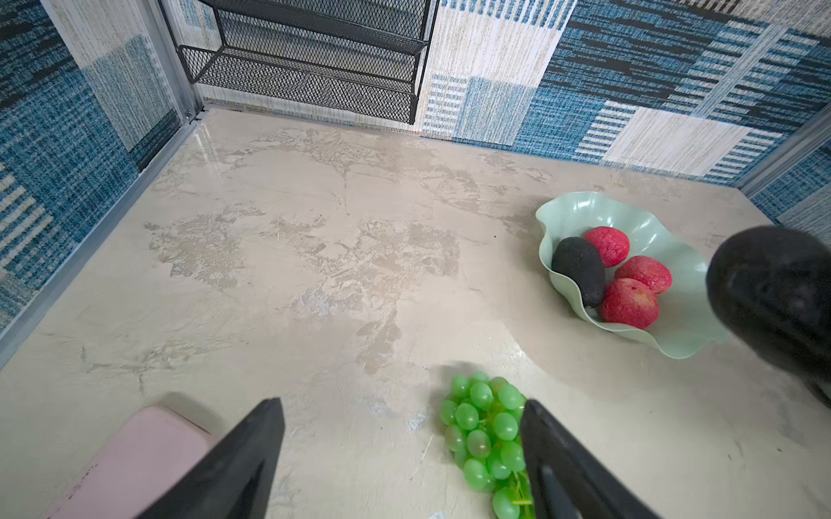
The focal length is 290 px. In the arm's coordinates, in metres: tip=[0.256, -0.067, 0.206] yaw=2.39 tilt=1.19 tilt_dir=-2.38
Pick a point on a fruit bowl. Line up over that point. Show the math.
Fruit bowl: pixel (688, 327)
Spot straight below the gripper: (360, 484)
Offset right in the image: about 0.378 m
Offset up in the image: about 0.139 m
Image right, in the arm's axes = (cos(yaw), sin(yaw)) = (cos(2.39), sin(2.39)) = (-0.731, 0.683)
Image up, in the arm's axes = (-sin(yaw), cos(yaw)) = (-0.683, -0.731)
Move = offset right * image right + offset up * image up = 0.378 * (-0.731, 0.683) + 0.139 * (-0.683, -0.731) = (-0.371, 0.157) m
New position = tip + move = (0.256, -0.067) + (-0.371, 0.157) = (-0.115, 0.090) m
Length of the move = sqrt((-0.371)^2 + 0.157^2) = 0.403 m
Lined up to begin with (within 0.02 m)? 0.403 >= 0.02, so no
